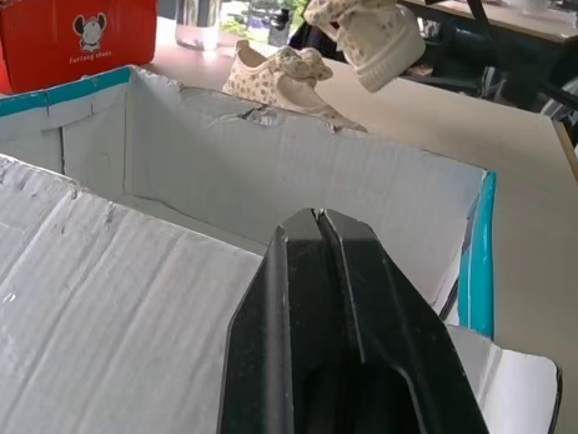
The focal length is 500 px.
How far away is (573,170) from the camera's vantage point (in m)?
0.539

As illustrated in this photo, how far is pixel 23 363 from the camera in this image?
150mm

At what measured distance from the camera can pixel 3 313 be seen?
0.157 m

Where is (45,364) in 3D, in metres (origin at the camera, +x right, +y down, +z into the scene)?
(-0.074, 0.045, 0.148)

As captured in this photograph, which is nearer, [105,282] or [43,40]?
[105,282]

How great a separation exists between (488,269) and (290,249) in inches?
4.74

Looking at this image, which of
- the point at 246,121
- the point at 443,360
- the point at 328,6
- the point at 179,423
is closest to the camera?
the point at 443,360

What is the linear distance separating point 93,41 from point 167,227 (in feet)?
1.392

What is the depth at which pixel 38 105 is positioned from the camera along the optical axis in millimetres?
237

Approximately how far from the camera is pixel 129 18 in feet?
1.764

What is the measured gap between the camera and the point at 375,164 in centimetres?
26.6

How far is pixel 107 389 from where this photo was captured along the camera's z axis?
0.143 meters

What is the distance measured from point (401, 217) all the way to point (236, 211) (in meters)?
0.103

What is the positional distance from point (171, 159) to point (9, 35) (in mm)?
238

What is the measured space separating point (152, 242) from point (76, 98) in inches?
5.52

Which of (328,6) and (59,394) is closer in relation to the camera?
(59,394)

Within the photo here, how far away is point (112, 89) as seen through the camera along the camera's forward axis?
0.283 metres

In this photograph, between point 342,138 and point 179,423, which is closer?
point 179,423

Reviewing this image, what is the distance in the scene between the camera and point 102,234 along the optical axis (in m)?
0.163

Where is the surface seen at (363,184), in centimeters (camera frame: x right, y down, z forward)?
(4.1, -1.8, 27.1)

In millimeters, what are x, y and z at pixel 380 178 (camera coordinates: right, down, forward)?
(49, -21, 267)

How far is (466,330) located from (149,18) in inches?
21.65

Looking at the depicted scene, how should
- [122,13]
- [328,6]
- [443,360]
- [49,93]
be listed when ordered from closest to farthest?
[443,360], [49,93], [328,6], [122,13]
